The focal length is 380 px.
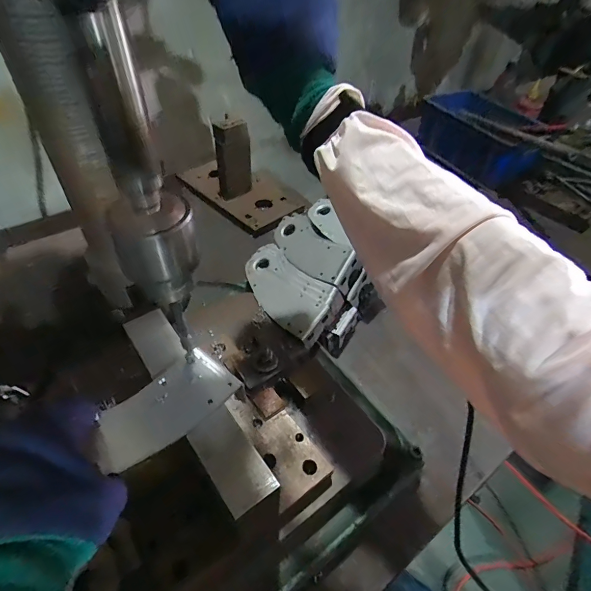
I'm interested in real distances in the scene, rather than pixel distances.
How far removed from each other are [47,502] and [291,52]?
348mm

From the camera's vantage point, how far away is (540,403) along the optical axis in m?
0.200

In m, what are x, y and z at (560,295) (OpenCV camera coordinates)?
(0.142, 0.000, 0.202)

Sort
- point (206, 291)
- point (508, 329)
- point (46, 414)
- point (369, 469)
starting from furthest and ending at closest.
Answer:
point (206, 291) > point (369, 469) > point (46, 414) > point (508, 329)

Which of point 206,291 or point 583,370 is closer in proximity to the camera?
point 583,370

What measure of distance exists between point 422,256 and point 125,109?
0.611ft

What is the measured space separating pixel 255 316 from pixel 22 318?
15.27 inches

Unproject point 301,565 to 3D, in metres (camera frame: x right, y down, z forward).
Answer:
(0.006, 0.267, 0.372)

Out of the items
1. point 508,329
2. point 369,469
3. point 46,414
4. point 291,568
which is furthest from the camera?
point 369,469

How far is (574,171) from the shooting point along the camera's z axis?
0.905 m

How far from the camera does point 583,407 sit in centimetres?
18.7

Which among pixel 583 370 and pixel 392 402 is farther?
pixel 392 402

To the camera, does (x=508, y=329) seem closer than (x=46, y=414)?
Yes

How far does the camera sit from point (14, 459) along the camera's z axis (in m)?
0.241

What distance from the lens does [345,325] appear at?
572mm

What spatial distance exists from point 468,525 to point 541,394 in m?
1.147

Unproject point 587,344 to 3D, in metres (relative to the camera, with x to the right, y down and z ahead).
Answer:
(0.146, 0.024, 0.188)

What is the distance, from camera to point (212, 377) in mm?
336

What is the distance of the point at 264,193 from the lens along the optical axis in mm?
861

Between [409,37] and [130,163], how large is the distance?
1.638m

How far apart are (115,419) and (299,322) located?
0.268m

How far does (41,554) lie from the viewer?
217mm

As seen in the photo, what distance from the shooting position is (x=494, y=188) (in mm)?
1002
